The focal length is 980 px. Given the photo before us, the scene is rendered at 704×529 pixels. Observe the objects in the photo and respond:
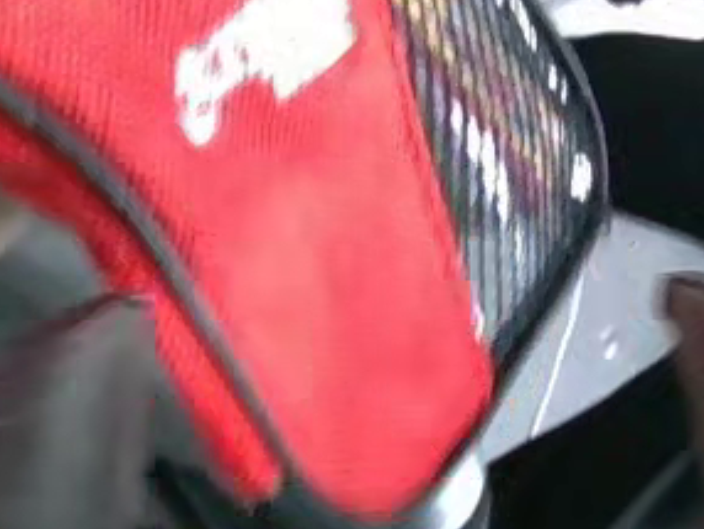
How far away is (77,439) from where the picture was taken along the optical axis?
80 mm

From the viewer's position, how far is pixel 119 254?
0.124 meters

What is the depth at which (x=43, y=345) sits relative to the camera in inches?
3.55

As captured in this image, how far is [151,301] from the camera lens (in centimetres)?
12.0

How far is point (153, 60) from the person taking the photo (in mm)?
125

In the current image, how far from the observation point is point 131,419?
9.6 cm

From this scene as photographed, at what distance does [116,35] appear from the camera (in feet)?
0.397

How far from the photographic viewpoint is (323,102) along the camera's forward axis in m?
0.153
